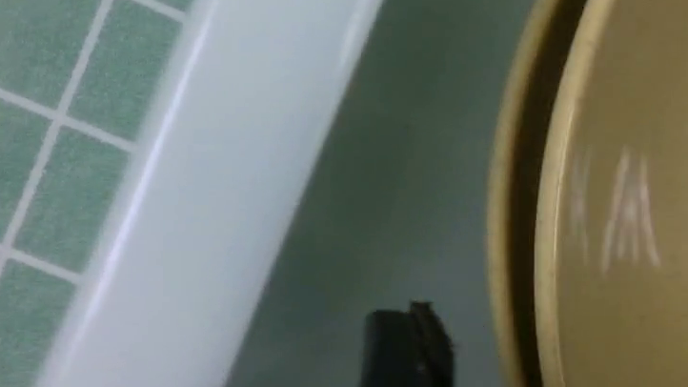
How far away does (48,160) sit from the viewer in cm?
23.5

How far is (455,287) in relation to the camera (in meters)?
0.258

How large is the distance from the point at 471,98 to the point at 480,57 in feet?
0.041

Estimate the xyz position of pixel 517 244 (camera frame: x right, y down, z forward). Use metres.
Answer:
(0.032, 0.009, 0.163)

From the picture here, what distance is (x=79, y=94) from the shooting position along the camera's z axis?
9.30 inches

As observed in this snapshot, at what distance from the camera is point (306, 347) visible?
249 millimetres

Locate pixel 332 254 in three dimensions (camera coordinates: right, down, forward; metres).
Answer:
(-0.003, 0.017, 0.249)

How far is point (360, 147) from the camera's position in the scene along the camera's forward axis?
9.82 inches

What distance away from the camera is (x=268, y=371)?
24.7 cm

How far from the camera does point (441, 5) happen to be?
0.253m

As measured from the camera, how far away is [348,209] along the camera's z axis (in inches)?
9.83

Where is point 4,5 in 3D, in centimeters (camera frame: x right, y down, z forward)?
(-9.4, -5.2, 23.1)

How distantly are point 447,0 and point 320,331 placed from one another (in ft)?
0.339

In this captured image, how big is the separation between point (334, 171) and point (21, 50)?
0.095 metres

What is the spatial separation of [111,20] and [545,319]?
0.149 meters

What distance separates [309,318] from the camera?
0.249m
